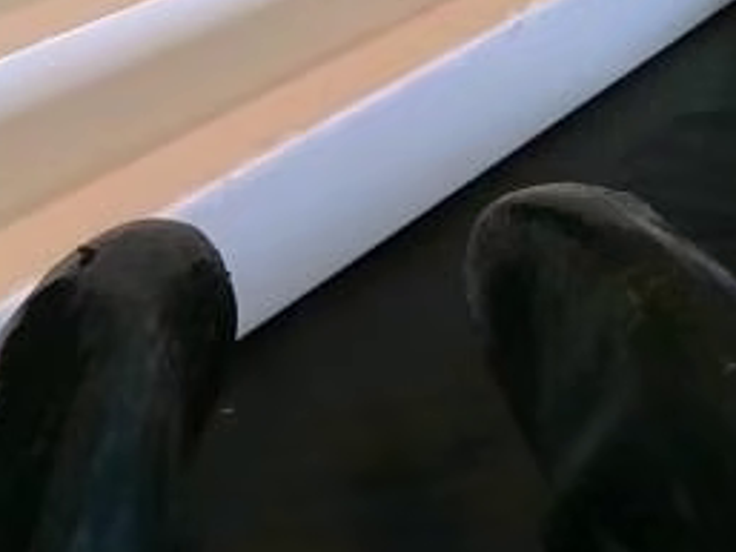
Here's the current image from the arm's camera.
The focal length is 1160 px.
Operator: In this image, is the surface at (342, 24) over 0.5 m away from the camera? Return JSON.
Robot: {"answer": false}
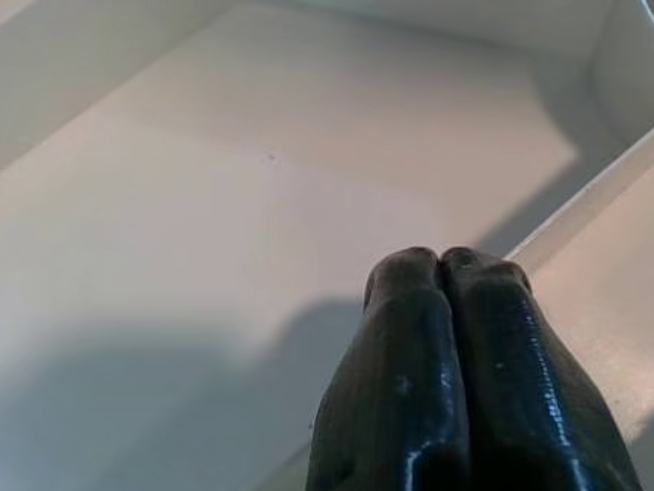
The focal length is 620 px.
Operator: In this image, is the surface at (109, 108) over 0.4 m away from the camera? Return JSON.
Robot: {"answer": false}
